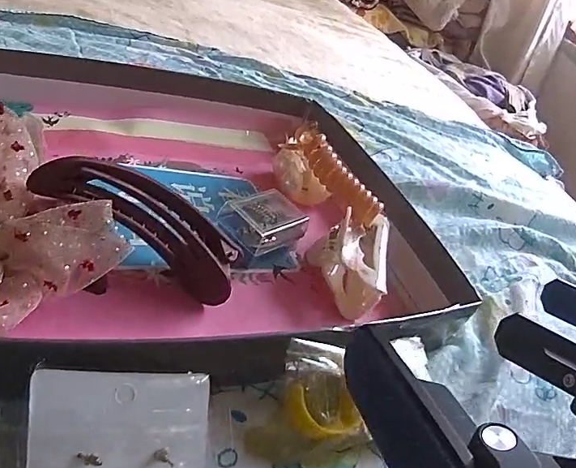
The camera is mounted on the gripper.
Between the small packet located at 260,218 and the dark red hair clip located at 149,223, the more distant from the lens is the small packet.
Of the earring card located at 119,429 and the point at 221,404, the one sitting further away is the point at 221,404.
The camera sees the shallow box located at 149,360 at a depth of 162 millimetres.
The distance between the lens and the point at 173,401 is 163 millimetres.
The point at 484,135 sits 687 millimetres from the camera.
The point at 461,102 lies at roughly 852 millimetres from the camera.
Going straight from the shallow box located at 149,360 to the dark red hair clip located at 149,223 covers 68 millimetres.
